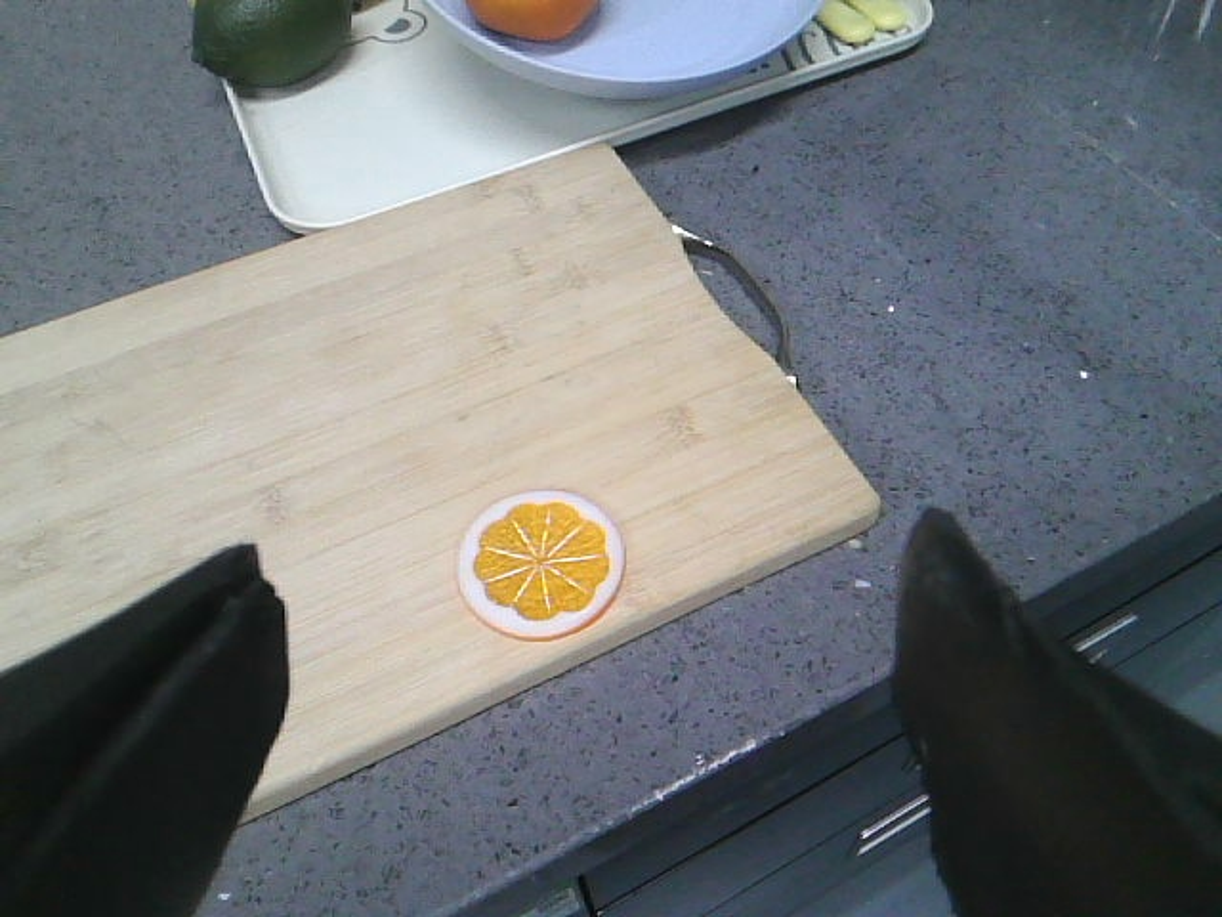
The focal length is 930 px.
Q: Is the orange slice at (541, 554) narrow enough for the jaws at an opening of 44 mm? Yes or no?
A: no
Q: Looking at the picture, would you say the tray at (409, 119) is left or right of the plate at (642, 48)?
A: left
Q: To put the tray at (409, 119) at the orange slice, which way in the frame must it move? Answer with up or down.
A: down
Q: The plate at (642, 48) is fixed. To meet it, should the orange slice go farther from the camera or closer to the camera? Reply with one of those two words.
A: farther
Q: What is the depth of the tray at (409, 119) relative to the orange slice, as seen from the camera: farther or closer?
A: farther
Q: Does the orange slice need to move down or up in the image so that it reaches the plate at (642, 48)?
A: up
